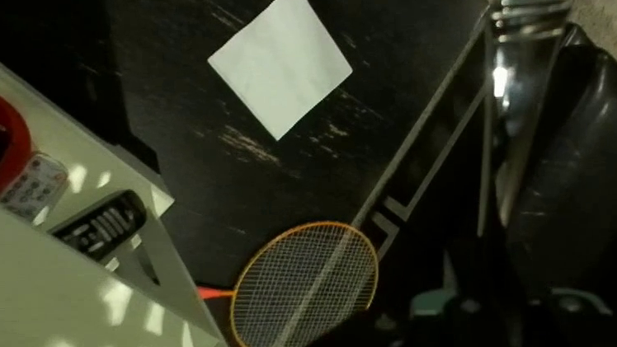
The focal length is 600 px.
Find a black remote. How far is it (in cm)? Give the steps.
Pixel: (108, 223)
Edges: (91, 208), (115, 248)
Span in pixels = √((115 - 91)² + (248 - 208)²) = 47 px
Physical span ≈ 5.8 cm
Depth = focal length × physical span / span in pixels = 600 × 5.8 / 47 = 74.0 cm
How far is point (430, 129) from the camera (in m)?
1.096
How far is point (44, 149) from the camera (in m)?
0.700
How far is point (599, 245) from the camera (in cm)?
154.7
